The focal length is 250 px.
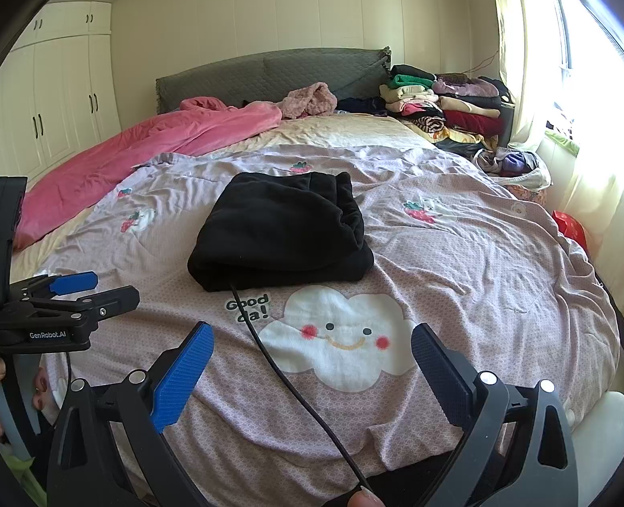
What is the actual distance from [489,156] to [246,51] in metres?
2.204

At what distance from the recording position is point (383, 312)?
225 millimetres

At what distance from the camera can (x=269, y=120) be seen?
1.114 m

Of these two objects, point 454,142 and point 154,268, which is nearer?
point 154,268

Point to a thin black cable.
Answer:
(287,382)

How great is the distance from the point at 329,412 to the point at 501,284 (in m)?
0.251

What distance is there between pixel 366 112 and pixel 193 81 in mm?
1578

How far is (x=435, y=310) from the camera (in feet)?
0.707

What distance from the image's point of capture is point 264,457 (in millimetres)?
136

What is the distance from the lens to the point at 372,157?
60.9cm

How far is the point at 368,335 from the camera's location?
0.685 ft

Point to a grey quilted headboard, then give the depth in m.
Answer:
(275, 78), 1.688 m

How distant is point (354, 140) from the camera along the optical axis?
877 mm

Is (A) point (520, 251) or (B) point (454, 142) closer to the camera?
(A) point (520, 251)

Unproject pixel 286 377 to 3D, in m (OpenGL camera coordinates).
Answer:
(-0.021, -0.103, -0.185)

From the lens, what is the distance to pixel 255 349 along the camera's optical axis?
203 millimetres

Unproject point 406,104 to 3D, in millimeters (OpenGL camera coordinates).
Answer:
(650, 1028, -1376)

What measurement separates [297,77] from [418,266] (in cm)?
206.8
